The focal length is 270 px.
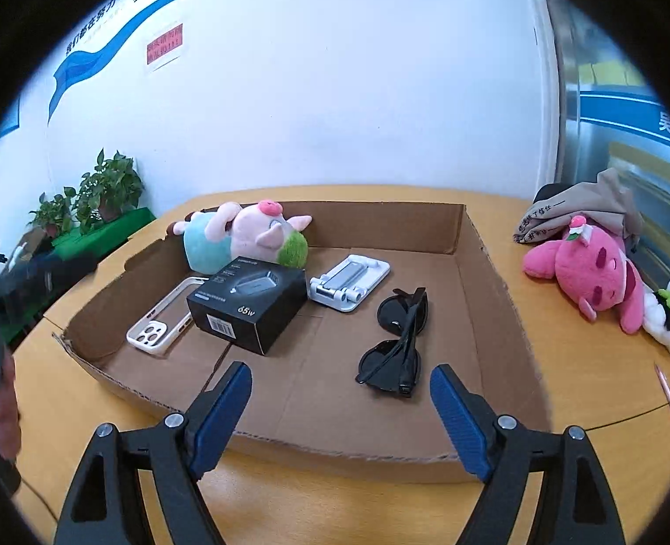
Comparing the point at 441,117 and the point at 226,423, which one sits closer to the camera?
the point at 226,423

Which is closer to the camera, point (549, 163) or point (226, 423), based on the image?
point (226, 423)

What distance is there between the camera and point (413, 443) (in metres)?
0.166

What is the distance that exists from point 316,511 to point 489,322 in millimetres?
215

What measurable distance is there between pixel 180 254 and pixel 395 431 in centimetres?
40.1

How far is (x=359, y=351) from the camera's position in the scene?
0.827 feet

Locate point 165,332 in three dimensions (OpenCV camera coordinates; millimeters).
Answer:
(-213, 71, 284)

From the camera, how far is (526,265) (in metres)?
0.344

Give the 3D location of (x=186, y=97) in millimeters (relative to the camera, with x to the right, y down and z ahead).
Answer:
(-581, -699, 779)

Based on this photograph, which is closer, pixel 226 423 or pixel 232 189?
pixel 226 423

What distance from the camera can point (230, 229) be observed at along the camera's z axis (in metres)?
0.338

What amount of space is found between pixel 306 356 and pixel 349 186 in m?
0.700

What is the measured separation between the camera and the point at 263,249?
335 mm

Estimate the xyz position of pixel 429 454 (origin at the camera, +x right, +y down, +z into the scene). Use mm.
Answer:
(70, 133, 156)

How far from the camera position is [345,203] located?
1.309ft

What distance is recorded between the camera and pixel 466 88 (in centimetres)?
61.7

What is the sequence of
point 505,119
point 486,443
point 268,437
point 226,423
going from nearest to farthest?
1. point 486,443
2. point 226,423
3. point 268,437
4. point 505,119

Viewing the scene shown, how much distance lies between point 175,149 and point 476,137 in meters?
1.137

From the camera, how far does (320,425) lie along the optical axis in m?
0.187

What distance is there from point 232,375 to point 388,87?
2.854 ft

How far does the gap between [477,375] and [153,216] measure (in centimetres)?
142.9

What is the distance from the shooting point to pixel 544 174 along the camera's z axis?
2.205 ft

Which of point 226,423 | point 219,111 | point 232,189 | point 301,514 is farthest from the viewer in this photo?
point 232,189
